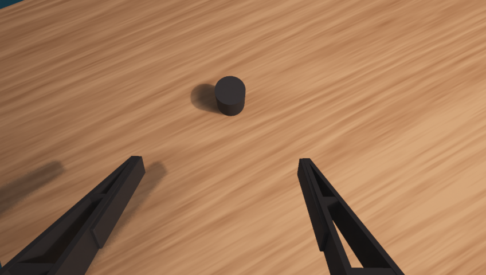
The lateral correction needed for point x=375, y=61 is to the right.
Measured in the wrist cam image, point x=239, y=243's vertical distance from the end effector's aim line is 11.2 centimeters down.
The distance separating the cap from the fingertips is 10.3 centimeters.
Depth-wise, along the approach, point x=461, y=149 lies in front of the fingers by 10.4 centimeters.
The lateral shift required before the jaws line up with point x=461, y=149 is 21.4 centimeters right.
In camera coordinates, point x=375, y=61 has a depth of 25.0 centimeters.
